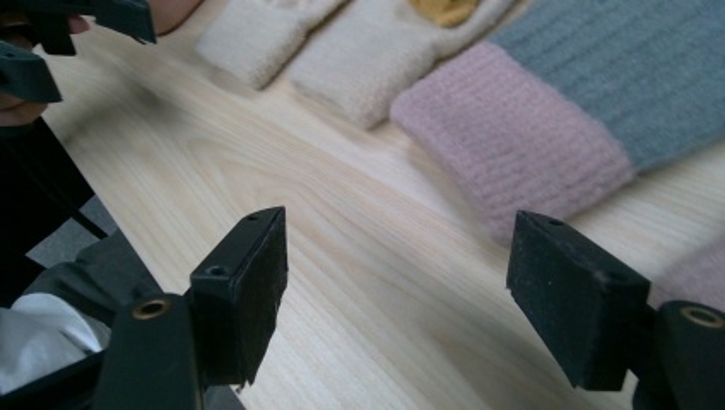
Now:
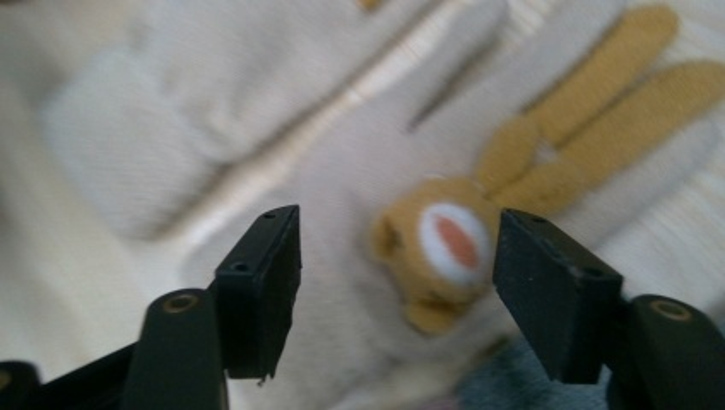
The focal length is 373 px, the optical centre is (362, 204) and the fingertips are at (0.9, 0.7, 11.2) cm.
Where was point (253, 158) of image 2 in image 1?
[325, 19]
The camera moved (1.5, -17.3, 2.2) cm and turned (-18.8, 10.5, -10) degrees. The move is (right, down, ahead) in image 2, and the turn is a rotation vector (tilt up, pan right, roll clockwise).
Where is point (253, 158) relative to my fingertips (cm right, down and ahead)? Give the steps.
Same point in image 1: (325, 19)
Lens distortion: small
Corrected for the turn = (325, 19) rotated by (18.8, -10.5, 10) degrees = (290, -194)
Shift in y = -194 − 158 = -352 px
Pixels from centre = -194 − 204 = -398 px
Depth = (focal length × move down − pixels from centre × move ahead) / shift = (373 × (-17.3) − (-398) × 2.2) / (-352) = (-6452.9 − (-875.6)) / (-352) = -5577.3 / (-352) = 15.8 cm
Right of the camera = (x − centre x) × depth / focal length = (253 − 362) × 15.8 / 373 = -4.6 cm
Down from the camera = (y − centre y) × depth / focal length = (158 − 204) × 15.8 / 373 = -1.9 cm
Offset = (right, down, depth) − fingertips = (-4.6, -1.9, 15.8) − (0.9, 0.7, 11.2) = (-5.5, -2.6, 4.6) cm
Would closing now pinch that exact spot? no
